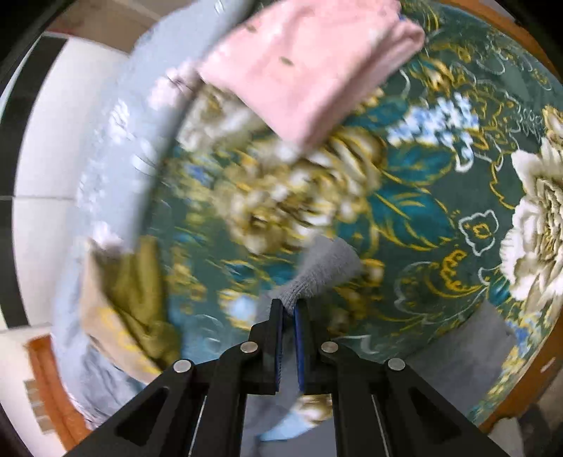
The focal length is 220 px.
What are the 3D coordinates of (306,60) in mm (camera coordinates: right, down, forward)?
(26, -207, 177)

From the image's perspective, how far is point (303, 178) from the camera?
26.5 centimetres

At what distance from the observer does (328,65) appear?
0.17 meters

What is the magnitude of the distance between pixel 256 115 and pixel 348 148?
0.15 metres

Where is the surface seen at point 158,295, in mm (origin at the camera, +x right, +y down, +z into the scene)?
(-270, 111, 402)

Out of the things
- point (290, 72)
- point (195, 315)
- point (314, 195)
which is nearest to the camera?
point (290, 72)

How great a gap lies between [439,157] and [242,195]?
0.890 feet

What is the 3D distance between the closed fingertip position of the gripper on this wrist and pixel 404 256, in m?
0.16

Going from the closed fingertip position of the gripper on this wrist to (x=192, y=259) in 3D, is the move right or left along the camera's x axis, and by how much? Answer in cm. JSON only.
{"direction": "left", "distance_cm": 16.9}

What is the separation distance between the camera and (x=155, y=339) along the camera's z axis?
1.149ft

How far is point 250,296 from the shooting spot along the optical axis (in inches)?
12.65

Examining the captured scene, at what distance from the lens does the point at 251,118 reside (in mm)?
292

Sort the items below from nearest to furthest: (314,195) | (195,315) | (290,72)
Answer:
(290,72) → (314,195) → (195,315)

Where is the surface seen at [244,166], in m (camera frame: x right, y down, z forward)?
(-0.058, -0.116, 0.306)

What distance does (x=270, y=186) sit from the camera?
11.33 inches

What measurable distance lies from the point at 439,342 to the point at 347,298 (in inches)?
5.43

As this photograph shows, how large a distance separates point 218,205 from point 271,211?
10.2 centimetres

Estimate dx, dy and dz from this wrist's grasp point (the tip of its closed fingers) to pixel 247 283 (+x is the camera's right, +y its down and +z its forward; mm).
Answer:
(-55, 22, 191)

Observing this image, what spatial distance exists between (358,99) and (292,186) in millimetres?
142

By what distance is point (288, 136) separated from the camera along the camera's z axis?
0.707ft

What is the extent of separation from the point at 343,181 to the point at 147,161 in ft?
1.32

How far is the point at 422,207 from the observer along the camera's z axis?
203 millimetres

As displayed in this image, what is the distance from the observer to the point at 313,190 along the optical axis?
0.26 m

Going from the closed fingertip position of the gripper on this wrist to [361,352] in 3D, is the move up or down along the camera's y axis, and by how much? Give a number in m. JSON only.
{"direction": "down", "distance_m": 0.102}

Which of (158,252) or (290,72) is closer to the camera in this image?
(290,72)
